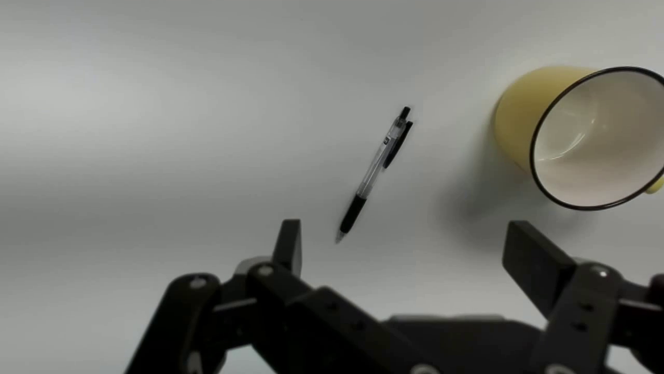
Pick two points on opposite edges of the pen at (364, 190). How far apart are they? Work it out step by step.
Real size ≈ 14.8 cm
Endpoints: (336, 242), (410, 109)
Apparent size = √((410 - 336)² + (242 - 109)²) = 152 px
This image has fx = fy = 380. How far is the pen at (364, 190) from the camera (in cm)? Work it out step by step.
Distance from the camera = focal length · real size / apparent size = 380 · 14.8 / 152 = 37.0 cm
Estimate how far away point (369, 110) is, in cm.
33.3
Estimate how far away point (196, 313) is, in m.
0.095
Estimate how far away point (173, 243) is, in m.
0.387
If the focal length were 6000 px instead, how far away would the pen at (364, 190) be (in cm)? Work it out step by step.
Distance from the camera = focal length · real size / apparent size = 6000 · 14.8 / 152 = 584.2 cm
